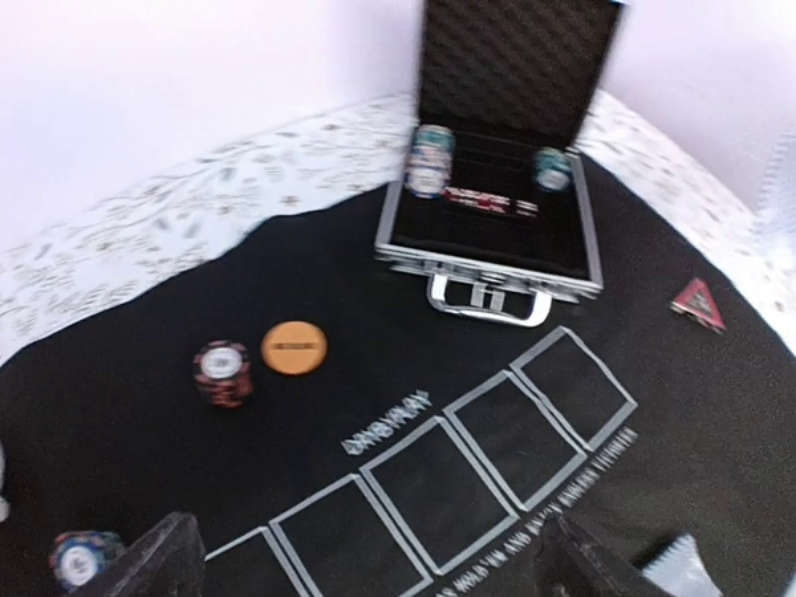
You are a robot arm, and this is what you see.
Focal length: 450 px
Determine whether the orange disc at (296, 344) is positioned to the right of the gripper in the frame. Nope.
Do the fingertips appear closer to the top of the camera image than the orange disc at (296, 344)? Nope.
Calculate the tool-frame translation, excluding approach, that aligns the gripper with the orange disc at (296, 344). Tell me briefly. The gripper should go 6.0cm left and 9.5cm down.
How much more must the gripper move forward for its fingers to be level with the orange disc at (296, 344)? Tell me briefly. Estimated 26.0cm.
